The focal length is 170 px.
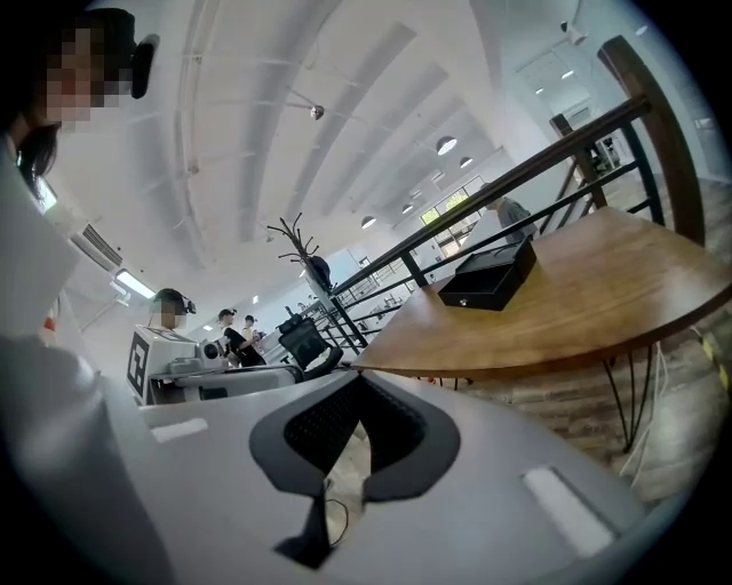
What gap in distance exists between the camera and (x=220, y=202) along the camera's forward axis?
2.85 m

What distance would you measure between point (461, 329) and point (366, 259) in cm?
625.8

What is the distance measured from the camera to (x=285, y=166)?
3249 mm

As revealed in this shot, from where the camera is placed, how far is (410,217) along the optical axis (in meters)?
6.88

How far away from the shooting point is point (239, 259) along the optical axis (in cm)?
467.0

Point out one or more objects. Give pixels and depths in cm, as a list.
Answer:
- black box (488, 279): 51.3 cm

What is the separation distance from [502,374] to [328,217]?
675.8 centimetres

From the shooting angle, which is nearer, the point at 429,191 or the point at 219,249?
the point at 219,249

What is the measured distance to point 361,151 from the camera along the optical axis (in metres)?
3.98

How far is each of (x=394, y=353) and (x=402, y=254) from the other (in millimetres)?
744

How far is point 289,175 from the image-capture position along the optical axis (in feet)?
11.74

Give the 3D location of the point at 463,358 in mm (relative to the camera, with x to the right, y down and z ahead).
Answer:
(218, 151, 337)

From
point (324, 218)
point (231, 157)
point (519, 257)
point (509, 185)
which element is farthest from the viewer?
point (324, 218)

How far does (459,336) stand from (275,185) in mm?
4814

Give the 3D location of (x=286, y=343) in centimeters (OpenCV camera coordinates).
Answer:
(-107.7, 72.8, 218.3)

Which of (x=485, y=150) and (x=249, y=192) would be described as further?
(x=485, y=150)

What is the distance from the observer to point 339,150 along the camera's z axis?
3.63 meters

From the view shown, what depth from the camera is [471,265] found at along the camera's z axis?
599 millimetres
